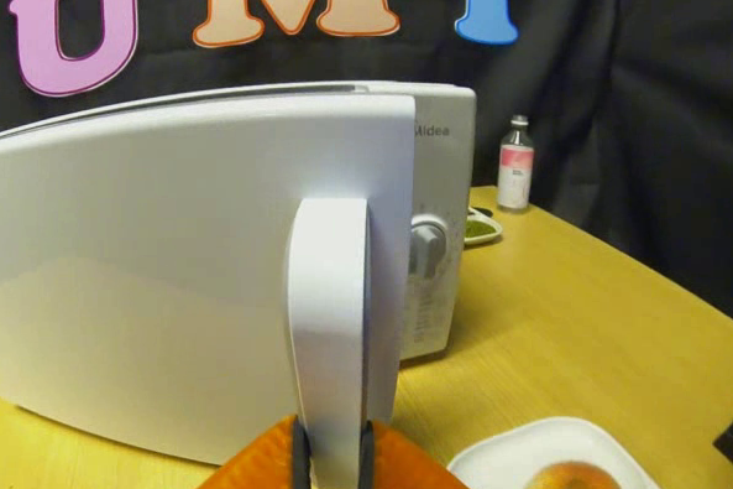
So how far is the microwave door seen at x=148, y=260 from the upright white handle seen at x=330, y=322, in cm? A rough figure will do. 8cm.
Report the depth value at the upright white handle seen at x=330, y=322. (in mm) 97mm.
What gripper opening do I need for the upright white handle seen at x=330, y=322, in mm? 19mm.
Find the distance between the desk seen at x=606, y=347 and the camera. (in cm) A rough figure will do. 32cm.
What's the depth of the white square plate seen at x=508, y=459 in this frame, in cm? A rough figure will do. 22cm.
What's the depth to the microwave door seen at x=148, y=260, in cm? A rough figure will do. 13cm.
